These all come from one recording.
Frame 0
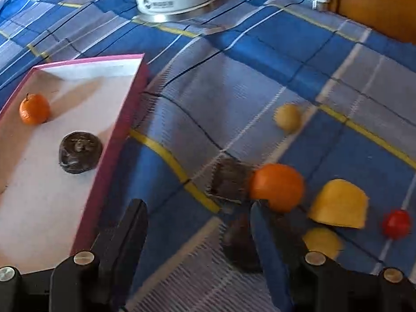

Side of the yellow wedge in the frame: right.
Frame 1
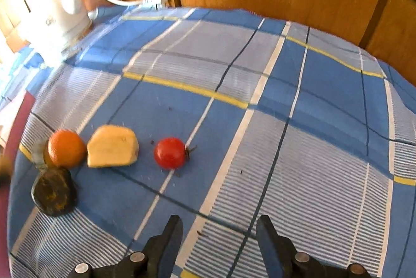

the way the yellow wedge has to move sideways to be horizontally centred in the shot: right.
